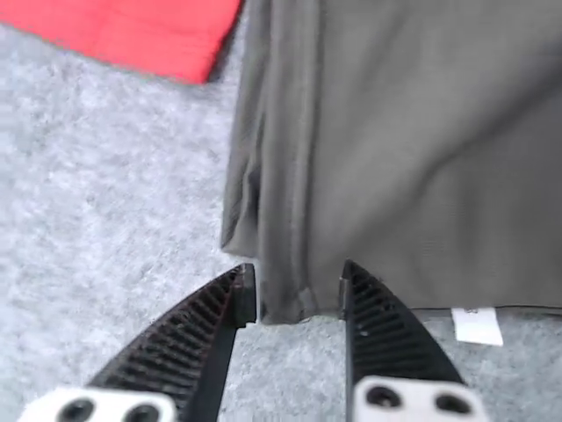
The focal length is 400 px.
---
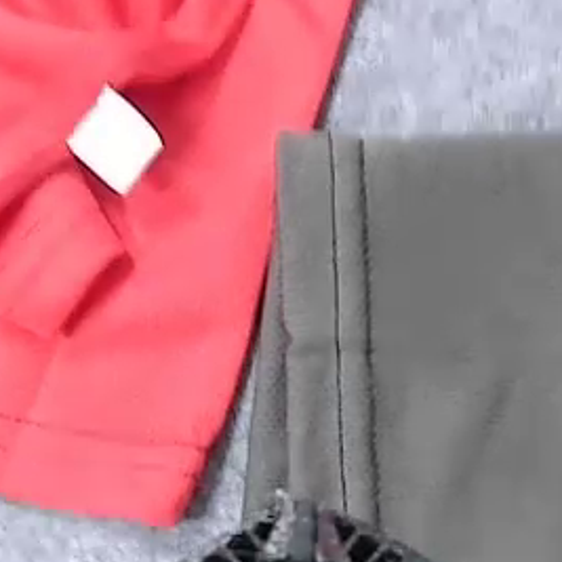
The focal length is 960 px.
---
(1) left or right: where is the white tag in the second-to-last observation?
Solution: right
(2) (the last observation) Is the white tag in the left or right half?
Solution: left
